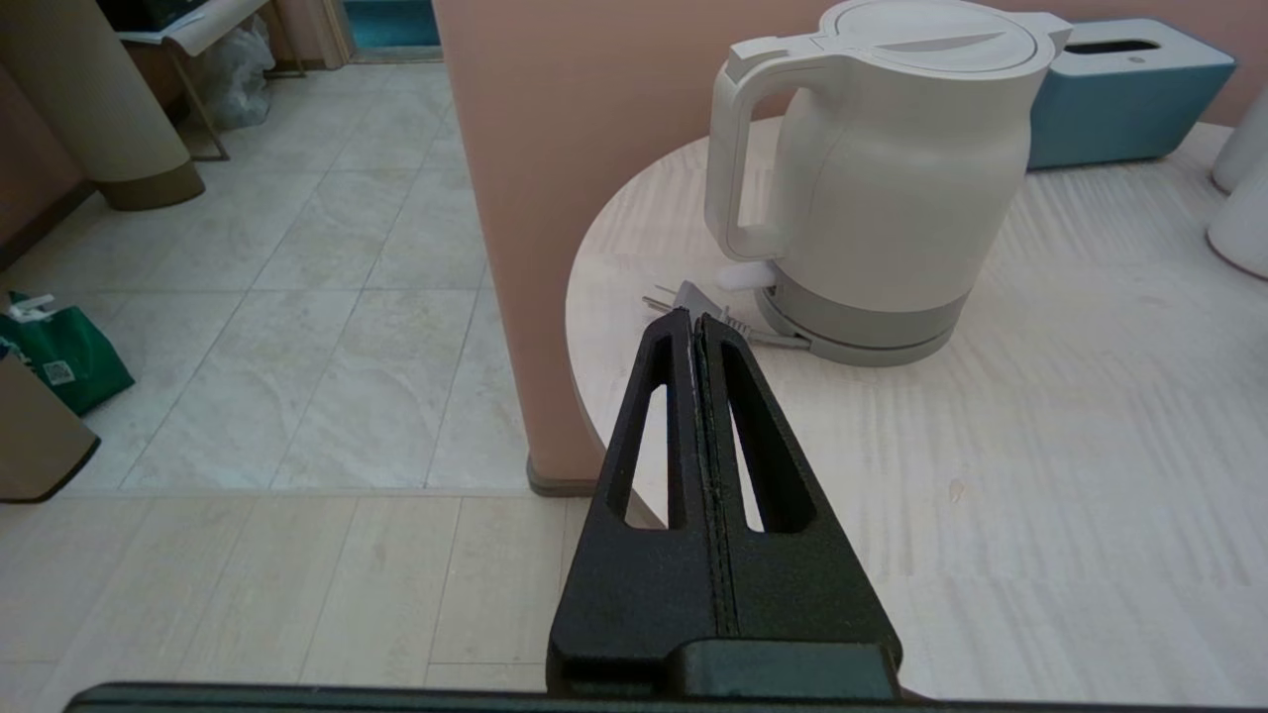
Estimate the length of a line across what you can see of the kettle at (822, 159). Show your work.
Actual size ~ 17.7 cm
Endpoints: (710, 133), (1010, 203)
Size in the image = sqrt((1010 - 710)**2 + (203 - 133)**2) = 308 px
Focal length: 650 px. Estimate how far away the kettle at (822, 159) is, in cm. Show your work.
Distance from the camera = focal length * actual size / size in the image = 650 * 17.7 / 308 = 37.4 cm
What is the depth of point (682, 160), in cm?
61.3
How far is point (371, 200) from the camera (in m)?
1.977
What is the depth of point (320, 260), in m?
1.773
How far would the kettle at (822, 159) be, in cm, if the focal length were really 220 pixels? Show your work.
Distance from the camera = focal length * actual size / size in the image = 220 * 17.7 / 308 = 12.6 cm
